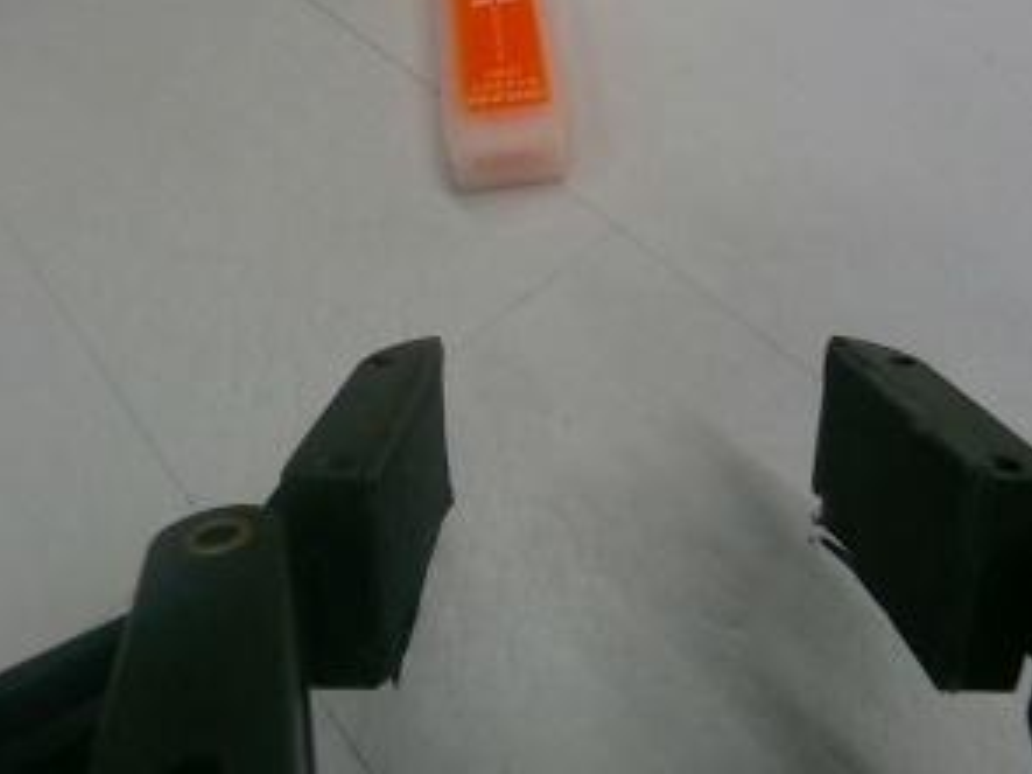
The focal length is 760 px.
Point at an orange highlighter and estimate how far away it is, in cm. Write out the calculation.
Pixel: (502, 99)
Opposite edges: (442, 62), (550, 56)
Apparent size = √((550 − 442)² + (62 − 56)²) = 108 px
Actual size ≈ 2.3 cm
Distance = focal length × actual size / apparent size = 760 × 2.3 / 108 = 16.2 cm
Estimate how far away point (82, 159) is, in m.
0.176
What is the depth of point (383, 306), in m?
0.147
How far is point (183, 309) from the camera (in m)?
0.150
